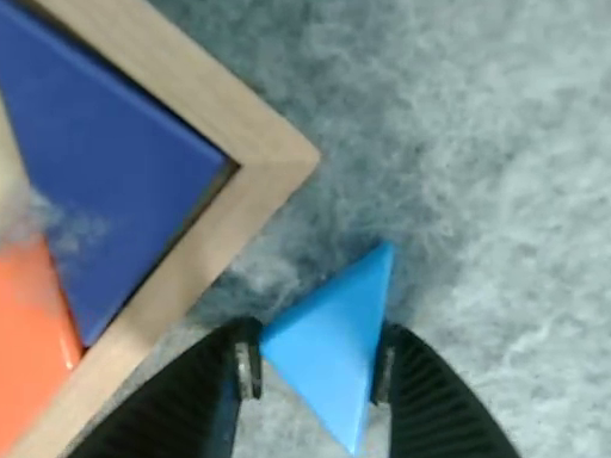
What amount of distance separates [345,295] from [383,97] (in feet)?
0.127

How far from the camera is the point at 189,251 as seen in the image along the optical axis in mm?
106

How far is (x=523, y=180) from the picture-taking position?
4.16 inches

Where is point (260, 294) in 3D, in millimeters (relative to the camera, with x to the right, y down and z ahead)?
(-10, 14, 116)

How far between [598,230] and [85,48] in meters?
0.103

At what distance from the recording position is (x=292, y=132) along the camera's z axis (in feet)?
0.314

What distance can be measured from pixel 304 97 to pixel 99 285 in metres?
0.054

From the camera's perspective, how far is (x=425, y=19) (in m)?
0.095

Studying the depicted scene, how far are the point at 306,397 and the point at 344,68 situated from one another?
0.219ft

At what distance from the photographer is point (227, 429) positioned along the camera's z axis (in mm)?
99

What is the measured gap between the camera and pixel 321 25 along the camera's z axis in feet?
0.314

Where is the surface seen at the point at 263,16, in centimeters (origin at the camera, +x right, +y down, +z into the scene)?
(-0.7, -3.7, 9.5)

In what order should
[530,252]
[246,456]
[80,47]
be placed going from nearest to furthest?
[80,47] → [530,252] → [246,456]

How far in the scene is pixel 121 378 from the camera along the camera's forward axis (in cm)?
11.7

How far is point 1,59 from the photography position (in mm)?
90

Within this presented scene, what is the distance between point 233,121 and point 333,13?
26mm

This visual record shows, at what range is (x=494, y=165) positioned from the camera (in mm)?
105

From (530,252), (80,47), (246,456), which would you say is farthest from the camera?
(246,456)

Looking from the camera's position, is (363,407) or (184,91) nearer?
(184,91)

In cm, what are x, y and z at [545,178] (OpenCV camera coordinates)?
(4.7, -1.0, 10.6)

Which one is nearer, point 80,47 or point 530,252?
point 80,47

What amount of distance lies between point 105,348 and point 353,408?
5.4cm
